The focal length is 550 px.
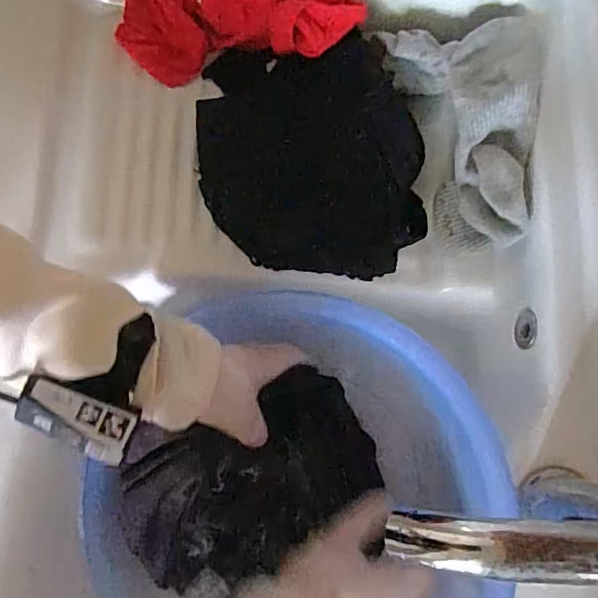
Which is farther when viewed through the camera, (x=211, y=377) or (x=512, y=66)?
(x=512, y=66)

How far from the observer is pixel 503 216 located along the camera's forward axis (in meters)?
0.430

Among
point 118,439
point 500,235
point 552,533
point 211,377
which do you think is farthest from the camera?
point 500,235

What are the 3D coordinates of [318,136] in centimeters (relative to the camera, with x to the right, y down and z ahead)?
(1.6, -13.2, 44.9)

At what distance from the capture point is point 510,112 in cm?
43.0

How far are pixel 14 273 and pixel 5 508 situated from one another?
0.607 feet

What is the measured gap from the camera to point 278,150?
1.465 feet

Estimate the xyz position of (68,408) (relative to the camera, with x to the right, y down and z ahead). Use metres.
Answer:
(-0.136, 0.065, 0.326)

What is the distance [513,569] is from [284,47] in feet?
1.247

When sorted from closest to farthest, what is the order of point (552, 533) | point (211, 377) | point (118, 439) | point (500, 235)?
point (552, 533), point (118, 439), point (211, 377), point (500, 235)

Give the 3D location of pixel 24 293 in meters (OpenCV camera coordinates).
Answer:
(-0.153, -0.003, 0.307)

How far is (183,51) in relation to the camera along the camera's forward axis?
452 mm

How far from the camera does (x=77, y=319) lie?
1.061 feet

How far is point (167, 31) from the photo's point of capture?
0.444m

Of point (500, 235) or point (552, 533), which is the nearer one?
point (552, 533)

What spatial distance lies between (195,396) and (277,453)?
12.4cm

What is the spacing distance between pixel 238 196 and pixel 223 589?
11.48 inches

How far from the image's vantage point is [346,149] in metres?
0.454

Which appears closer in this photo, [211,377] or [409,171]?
[211,377]

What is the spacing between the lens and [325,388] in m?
0.481

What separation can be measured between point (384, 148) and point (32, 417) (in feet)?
1.076

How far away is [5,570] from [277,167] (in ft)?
1.148

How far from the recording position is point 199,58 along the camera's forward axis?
17.91 inches
